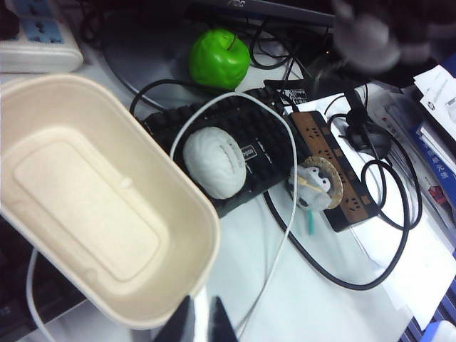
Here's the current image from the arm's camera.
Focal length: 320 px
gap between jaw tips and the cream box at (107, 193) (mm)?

197 mm

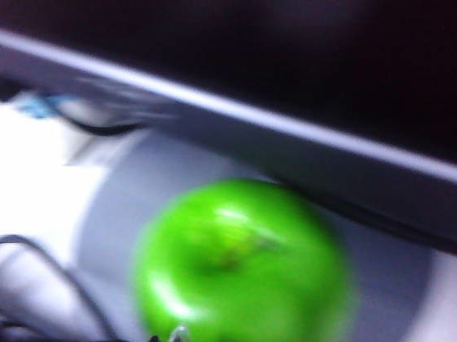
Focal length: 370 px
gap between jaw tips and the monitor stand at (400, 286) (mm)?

135 mm

